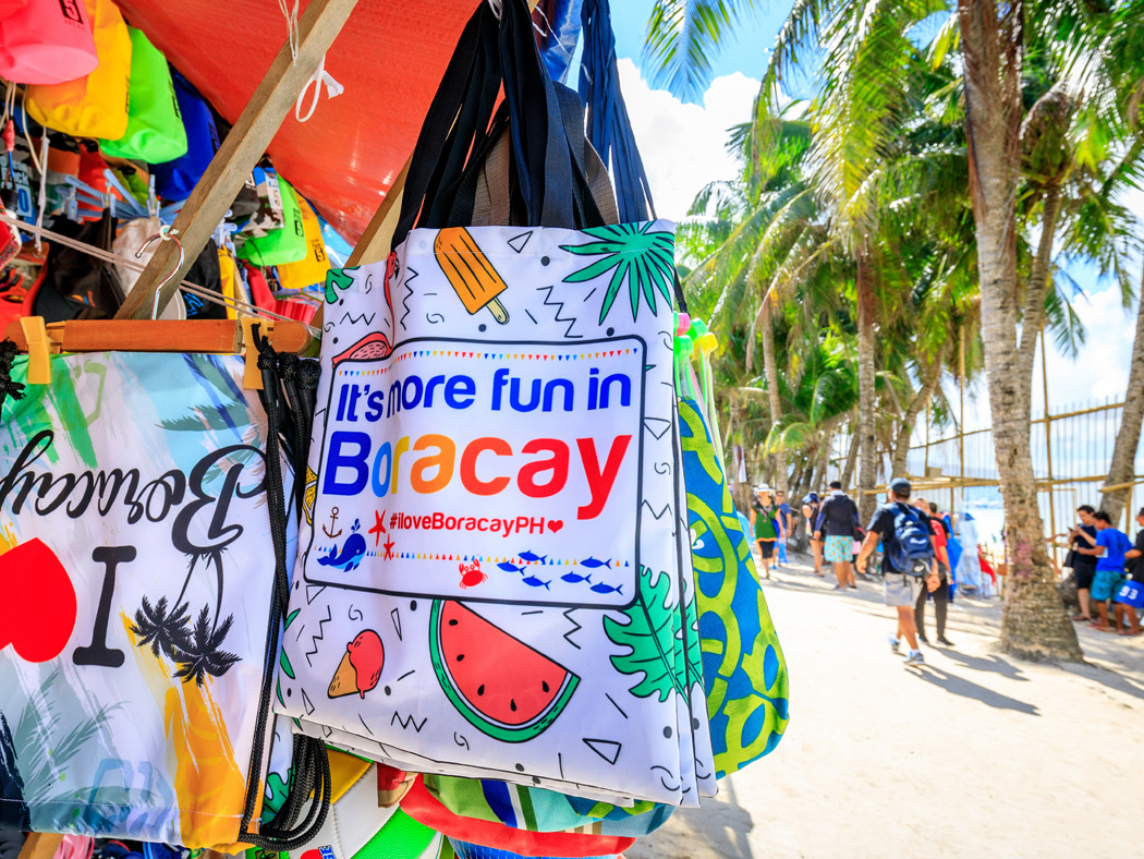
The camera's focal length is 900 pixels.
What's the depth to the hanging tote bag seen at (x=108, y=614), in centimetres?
71.6 centimetres.
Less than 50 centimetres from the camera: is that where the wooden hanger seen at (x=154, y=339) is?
nope
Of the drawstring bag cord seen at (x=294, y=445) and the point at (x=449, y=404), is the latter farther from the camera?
nope
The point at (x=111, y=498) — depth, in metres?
0.740 metres or so.
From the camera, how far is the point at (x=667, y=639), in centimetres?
The point at (x=667, y=639) sits about 57.7 centimetres away.
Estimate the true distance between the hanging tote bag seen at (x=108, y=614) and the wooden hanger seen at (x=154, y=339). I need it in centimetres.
Best guess: 22.9 centimetres.
